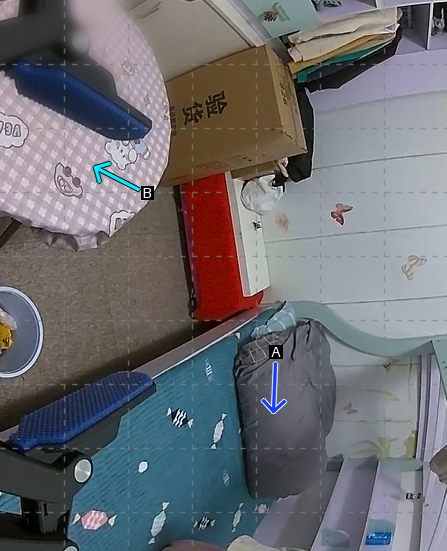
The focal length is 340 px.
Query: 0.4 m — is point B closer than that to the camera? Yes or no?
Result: No
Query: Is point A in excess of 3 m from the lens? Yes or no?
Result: No
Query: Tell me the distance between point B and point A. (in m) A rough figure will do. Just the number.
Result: 1.3
